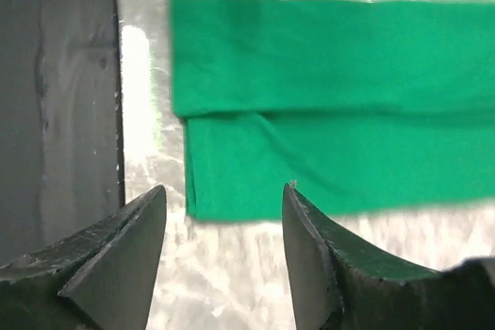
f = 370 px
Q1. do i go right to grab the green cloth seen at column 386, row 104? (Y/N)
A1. Y

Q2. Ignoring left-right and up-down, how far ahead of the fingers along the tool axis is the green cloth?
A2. It's 16.1 centimeters.

